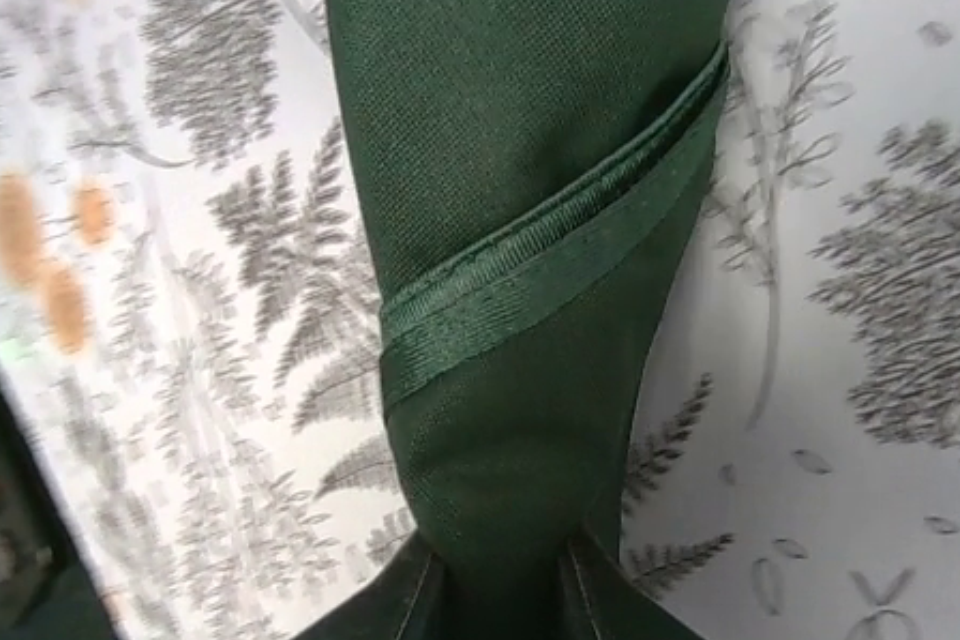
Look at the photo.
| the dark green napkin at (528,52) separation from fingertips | 79 mm. |
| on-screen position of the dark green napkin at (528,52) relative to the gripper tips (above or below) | Above. |
